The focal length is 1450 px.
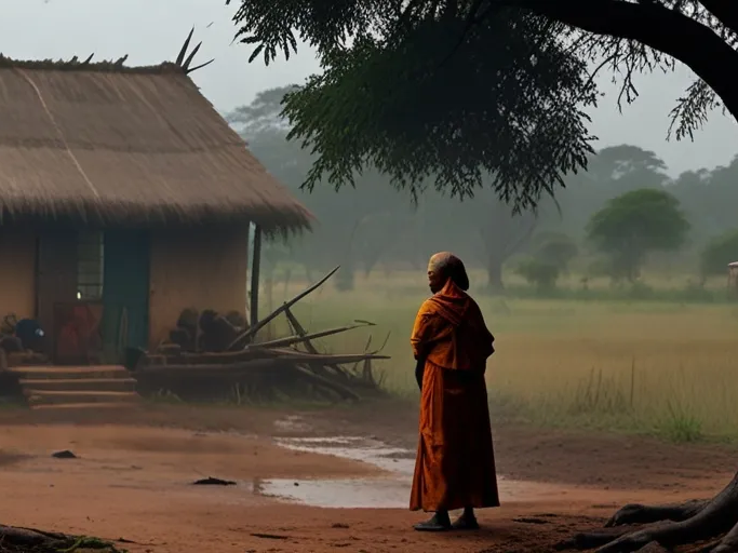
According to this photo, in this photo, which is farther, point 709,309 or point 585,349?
point 709,309

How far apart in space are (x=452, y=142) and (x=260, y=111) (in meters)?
67.6

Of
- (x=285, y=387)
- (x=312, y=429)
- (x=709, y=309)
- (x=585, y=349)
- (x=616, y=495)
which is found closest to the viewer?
(x=616, y=495)

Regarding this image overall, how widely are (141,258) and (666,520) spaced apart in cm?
1341

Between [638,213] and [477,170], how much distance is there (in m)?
35.3

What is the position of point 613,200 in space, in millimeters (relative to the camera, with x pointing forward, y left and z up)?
(49203, -8282, 2583)

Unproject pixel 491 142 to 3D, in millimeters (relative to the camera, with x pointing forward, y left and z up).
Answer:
(12994, -1094, 1205)

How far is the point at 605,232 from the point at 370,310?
27.8 ft

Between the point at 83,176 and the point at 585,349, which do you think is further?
the point at 585,349

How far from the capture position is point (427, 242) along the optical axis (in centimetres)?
6826

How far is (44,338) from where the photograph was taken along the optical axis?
1982 centimetres

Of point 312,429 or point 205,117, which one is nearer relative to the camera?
point 312,429

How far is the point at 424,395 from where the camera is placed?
28.7ft

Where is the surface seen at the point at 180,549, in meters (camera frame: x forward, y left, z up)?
(7.95, 1.03, -1.50)

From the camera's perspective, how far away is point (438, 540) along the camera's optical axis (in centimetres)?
842

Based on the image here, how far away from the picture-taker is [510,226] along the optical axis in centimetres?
6145

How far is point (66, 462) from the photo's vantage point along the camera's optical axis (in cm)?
1289

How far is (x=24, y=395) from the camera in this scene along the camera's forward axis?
1791 centimetres

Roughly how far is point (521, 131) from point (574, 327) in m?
26.1

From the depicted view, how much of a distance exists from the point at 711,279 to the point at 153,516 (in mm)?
45009

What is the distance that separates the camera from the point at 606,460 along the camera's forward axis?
1397cm

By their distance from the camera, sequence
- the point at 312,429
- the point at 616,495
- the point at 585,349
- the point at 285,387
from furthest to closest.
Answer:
the point at 585,349
the point at 285,387
the point at 312,429
the point at 616,495

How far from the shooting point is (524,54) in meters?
12.4
